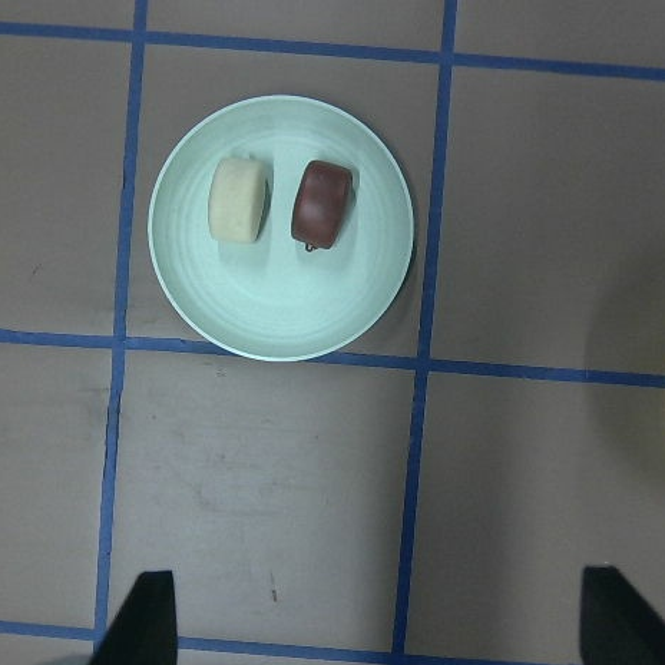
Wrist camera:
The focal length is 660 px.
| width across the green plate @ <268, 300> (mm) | 200 |
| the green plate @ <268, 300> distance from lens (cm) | 52 |
